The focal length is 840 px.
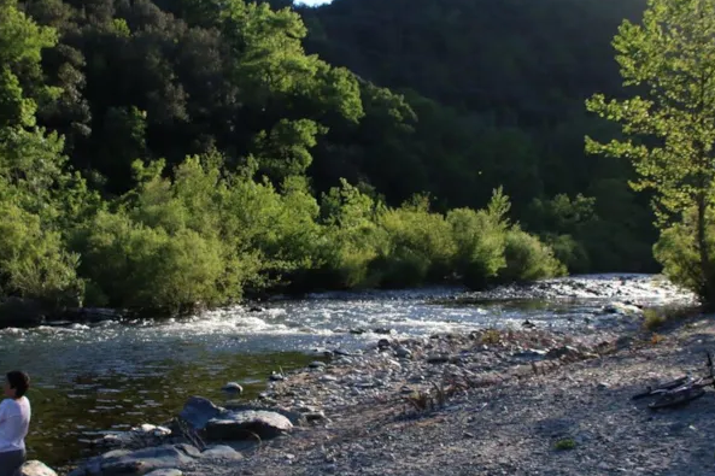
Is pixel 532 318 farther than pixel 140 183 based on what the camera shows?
No

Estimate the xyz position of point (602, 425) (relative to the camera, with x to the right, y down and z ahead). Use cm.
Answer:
(337, 261, 1190)

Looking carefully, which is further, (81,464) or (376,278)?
(376,278)

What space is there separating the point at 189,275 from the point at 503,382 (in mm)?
19758

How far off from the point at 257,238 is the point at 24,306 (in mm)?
16191

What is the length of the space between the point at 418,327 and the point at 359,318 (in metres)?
3.54

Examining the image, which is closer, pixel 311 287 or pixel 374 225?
pixel 311 287

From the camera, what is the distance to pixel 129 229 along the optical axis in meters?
36.7

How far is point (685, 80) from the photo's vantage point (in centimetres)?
2682

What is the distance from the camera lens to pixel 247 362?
75.0ft

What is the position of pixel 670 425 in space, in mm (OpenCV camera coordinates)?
(4193, 2538, 11643)

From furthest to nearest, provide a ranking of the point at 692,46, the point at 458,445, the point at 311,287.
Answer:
the point at 311,287
the point at 692,46
the point at 458,445

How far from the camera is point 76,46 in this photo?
65.4 meters

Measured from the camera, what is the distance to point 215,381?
19846 millimetres

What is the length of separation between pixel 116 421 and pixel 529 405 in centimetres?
764

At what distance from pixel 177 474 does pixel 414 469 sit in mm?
3346

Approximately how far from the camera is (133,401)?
17344 millimetres

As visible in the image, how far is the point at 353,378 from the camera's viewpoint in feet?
65.2

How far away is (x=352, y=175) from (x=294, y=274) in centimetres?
3516

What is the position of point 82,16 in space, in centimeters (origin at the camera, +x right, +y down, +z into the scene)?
(-2257, -1821, 6775)

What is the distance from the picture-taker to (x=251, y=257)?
1595 inches

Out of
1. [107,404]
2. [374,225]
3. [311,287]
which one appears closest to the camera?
[107,404]

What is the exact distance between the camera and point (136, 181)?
192 ft
